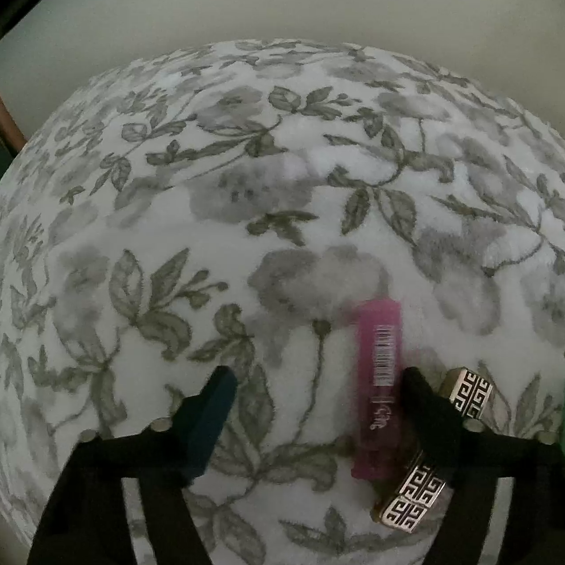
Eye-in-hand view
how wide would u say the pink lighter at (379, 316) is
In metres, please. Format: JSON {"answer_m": 0.018}
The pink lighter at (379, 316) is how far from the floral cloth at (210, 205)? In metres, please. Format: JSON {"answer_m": 0.109}
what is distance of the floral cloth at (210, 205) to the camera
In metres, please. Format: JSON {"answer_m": 0.141}
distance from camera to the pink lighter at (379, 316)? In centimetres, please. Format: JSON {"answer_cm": 12.2}
